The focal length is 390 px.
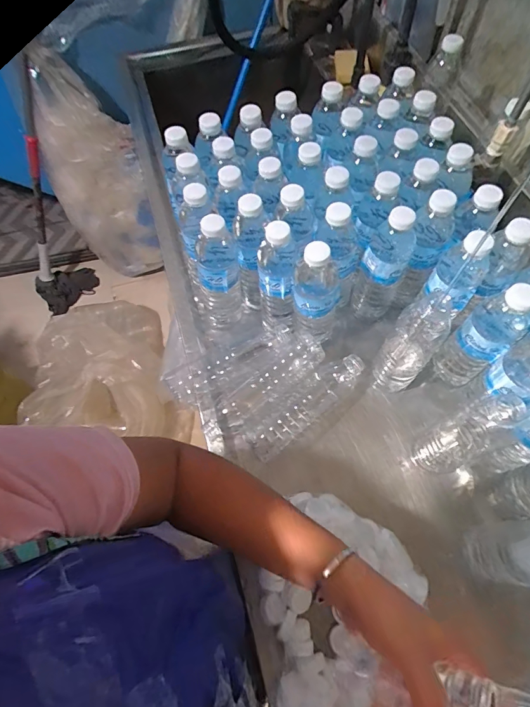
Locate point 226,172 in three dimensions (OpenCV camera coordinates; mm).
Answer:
(-53, -250, 533)

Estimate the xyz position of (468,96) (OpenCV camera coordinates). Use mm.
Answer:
(453, -572, 860)

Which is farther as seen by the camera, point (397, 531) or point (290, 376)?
point (290, 376)

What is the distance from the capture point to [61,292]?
174.6 cm

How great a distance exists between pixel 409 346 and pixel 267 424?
22.7 centimetres

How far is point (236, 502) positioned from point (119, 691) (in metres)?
0.16

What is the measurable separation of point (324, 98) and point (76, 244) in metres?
1.58

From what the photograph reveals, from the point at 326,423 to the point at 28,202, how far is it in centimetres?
215.1

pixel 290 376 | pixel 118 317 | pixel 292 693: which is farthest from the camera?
pixel 118 317

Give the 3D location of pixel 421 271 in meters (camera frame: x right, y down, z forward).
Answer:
(0.231, -0.121, 0.568)

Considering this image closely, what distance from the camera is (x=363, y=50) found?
2.862ft

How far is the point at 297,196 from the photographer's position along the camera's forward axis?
507 mm

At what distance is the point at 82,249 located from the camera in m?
1.82

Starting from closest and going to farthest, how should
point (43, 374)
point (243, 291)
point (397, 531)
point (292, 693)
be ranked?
point (292, 693), point (397, 531), point (243, 291), point (43, 374)

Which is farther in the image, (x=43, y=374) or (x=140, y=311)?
(x=140, y=311)

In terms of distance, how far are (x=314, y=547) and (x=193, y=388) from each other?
1.051ft

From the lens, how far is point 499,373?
46.0cm

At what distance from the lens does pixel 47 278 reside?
5.815 ft

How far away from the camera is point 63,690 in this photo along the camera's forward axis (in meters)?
0.19

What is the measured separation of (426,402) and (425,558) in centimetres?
21.5

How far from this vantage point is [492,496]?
1.733ft

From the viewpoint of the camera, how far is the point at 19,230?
203.4 cm

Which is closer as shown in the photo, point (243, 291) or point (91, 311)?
point (243, 291)
